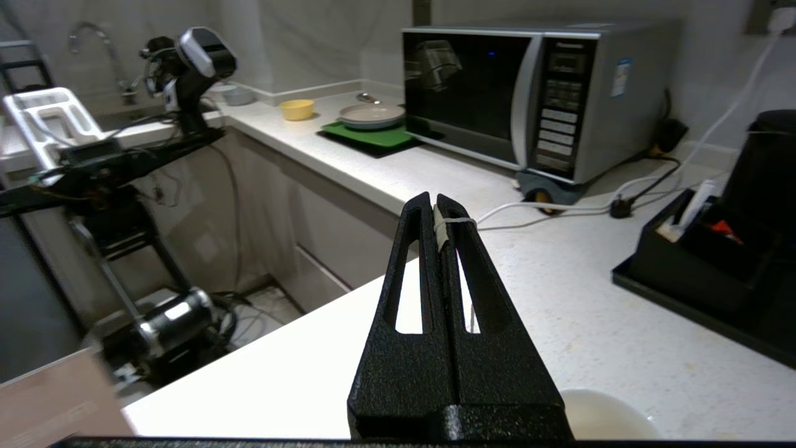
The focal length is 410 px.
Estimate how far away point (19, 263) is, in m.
1.233
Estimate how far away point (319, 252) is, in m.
1.291
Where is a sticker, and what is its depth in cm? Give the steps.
Location: (619, 78)
Opposite edges: (616, 96), (625, 58)
Apparent size = sqrt((625 - 616)^2 + (96 - 58)^2) = 39 px
Real size: about 6.4 cm
Distance = focal length * real size / apparent size = 410 * 6.4 / 39 = 67.3 cm
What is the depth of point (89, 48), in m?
1.508
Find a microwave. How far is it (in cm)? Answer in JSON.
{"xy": [535, 102], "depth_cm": 73.0}
